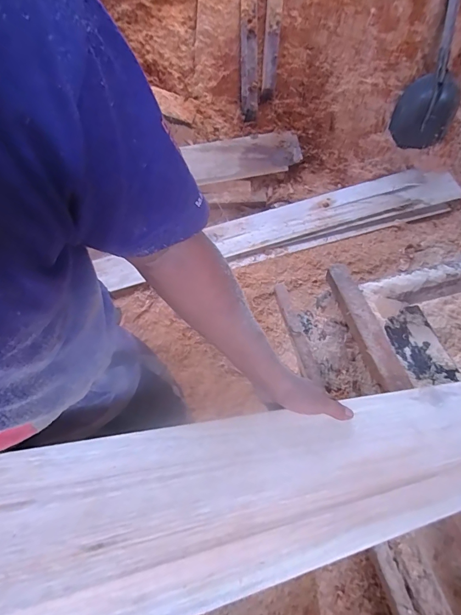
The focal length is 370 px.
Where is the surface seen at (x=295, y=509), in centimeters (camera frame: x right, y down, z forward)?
(7.7, 23.6, 44.8)

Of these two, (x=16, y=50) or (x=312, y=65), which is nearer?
(x=16, y=50)

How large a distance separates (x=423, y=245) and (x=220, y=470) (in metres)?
1.42

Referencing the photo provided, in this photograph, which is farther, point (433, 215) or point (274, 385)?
point (433, 215)

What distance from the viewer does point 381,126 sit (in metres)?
1.65

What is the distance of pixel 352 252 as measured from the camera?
1.49 metres

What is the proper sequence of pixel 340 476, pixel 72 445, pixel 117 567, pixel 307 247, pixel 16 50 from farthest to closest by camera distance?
pixel 307 247
pixel 340 476
pixel 72 445
pixel 117 567
pixel 16 50

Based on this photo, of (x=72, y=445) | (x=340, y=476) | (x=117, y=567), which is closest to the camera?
(x=117, y=567)

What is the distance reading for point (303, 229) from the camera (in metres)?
1.54

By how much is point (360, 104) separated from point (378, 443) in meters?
1.59

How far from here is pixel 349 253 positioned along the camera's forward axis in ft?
4.89

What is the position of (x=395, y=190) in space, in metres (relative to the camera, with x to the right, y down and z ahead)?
(0.730, -0.518, 1.593)

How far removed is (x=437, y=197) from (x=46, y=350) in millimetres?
1713

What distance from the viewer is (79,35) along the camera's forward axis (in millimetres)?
153

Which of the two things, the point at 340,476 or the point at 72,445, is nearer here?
the point at 72,445

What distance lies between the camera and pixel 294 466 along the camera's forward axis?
0.47 metres

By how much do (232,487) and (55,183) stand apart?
38.0cm

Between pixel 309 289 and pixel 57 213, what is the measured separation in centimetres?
129.9

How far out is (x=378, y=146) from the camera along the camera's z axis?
163.4 cm

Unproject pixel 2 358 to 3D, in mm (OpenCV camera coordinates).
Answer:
(-145, 32, 243)

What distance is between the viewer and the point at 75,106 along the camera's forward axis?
6.34 inches

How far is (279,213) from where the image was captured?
5.164ft

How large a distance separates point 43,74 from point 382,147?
1.79m
